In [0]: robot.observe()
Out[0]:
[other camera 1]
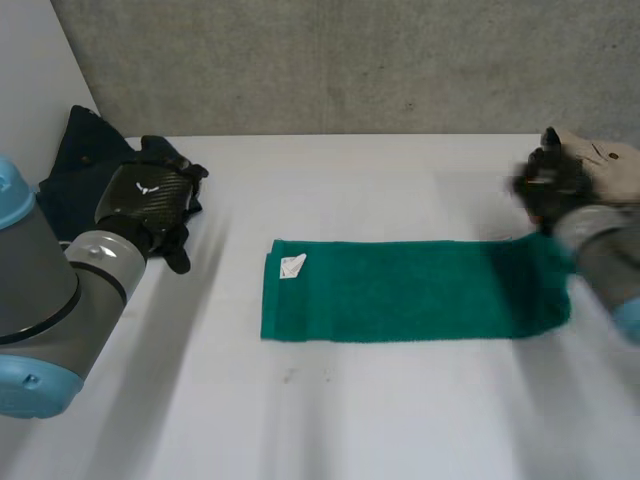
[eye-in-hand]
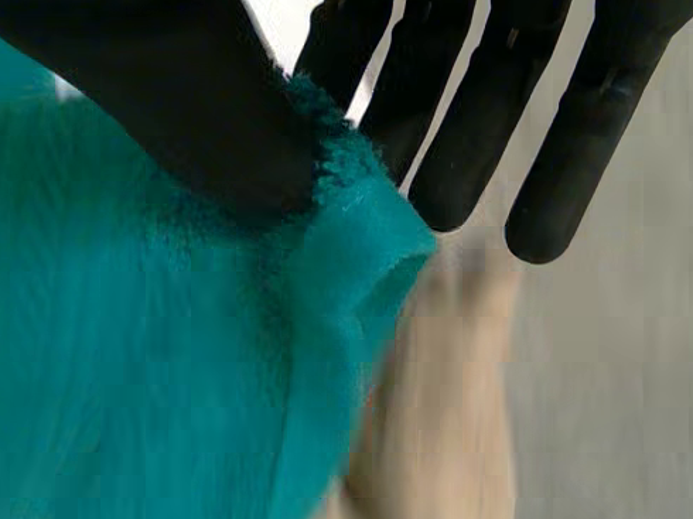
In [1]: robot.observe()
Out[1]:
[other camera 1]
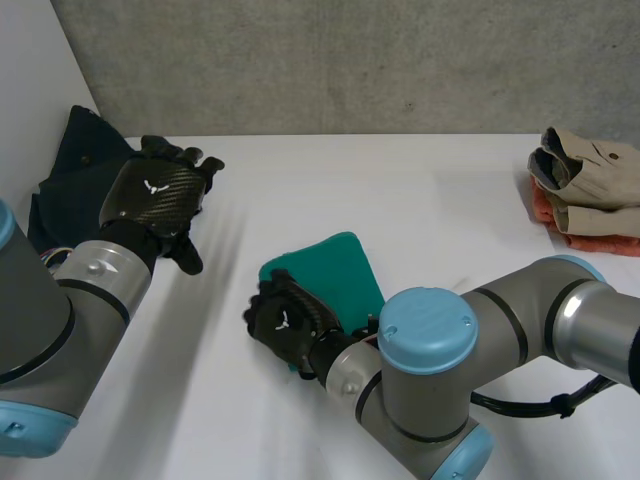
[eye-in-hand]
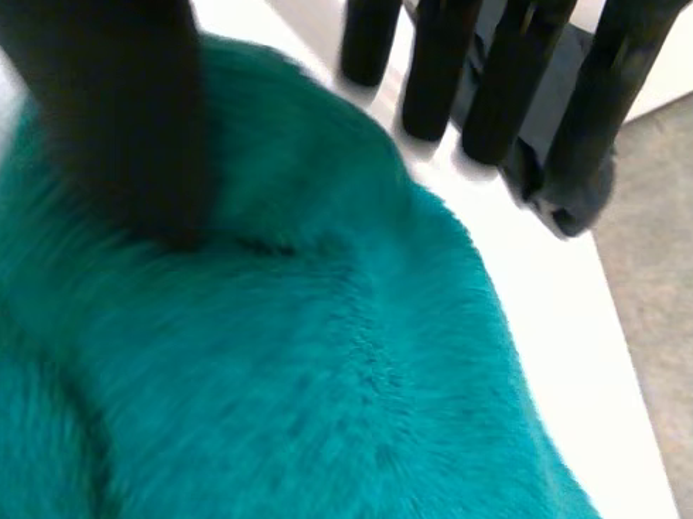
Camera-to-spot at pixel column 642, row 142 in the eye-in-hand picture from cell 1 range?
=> 78.7 cm, roughly.
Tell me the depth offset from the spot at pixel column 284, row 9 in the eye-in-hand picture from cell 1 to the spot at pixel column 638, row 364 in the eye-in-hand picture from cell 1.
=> Close to 35.6 cm.
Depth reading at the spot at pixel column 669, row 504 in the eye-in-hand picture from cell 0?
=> It's 57.9 cm away.
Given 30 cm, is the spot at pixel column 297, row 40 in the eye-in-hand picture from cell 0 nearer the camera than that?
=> Nope.
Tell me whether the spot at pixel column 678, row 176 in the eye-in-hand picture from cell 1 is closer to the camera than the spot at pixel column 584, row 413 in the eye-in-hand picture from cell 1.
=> Nope.
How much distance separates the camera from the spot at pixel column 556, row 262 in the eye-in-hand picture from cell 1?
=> Estimated at 52.5 cm.
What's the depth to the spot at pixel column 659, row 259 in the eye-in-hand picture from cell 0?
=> Somewhere near 53.3 cm.
